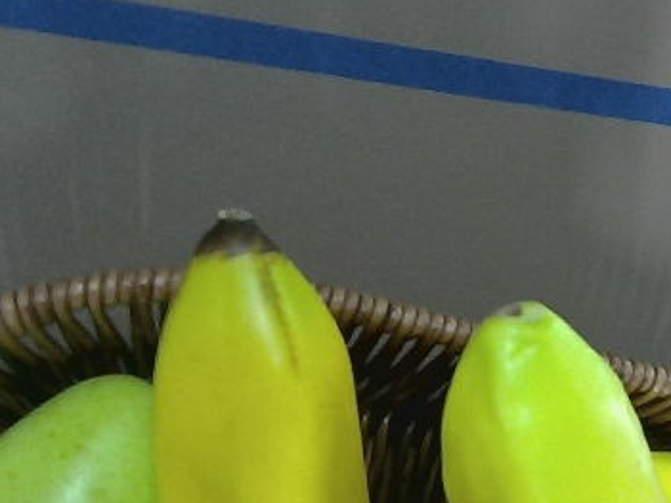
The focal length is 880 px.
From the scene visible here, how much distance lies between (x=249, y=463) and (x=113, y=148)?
0.094 metres

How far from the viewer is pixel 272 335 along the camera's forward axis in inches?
6.08

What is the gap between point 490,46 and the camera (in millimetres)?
227

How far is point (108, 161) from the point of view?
0.214 metres

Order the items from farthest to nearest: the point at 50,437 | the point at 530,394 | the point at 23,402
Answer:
the point at 23,402, the point at 50,437, the point at 530,394

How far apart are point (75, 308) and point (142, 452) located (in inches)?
1.24

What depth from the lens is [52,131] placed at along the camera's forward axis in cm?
21.1

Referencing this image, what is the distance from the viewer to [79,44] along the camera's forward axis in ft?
0.685

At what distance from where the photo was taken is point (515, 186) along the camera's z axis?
0.768 ft

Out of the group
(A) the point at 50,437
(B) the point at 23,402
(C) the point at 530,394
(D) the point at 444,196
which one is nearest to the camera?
(C) the point at 530,394

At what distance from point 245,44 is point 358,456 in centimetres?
10.4

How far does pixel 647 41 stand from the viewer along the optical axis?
0.234 meters

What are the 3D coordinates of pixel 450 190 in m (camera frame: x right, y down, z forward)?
(0.030, -0.016, 0.231)

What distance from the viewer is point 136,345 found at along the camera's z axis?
0.642 ft

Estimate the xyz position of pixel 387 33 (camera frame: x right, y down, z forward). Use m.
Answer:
(0.013, -0.055, 0.221)

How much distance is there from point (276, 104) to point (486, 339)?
0.097m

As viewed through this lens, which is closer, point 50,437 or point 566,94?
point 50,437

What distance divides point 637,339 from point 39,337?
0.528 feet

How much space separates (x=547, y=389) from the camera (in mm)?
142

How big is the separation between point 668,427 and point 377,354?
3.16 inches

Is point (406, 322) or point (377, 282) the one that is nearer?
point (406, 322)

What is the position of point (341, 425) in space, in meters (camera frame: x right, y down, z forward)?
(0.001, 0.032, 0.161)

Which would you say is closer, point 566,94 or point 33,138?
point 33,138
